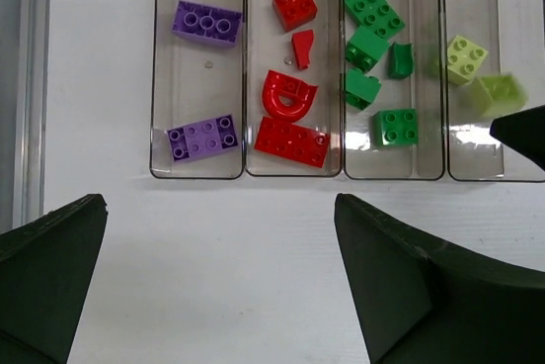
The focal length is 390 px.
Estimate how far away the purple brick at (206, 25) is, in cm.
36.9
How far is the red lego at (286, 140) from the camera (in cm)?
34.6
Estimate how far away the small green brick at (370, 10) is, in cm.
35.8
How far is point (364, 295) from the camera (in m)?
0.12
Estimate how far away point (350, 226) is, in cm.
13.3
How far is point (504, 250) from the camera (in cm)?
34.5
